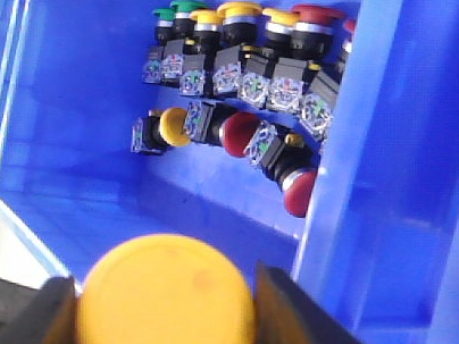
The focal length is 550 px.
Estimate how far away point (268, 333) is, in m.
0.099
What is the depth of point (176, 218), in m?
0.515
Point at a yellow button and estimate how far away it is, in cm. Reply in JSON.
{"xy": [166, 304], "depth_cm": 10.1}
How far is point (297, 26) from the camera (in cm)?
37.0
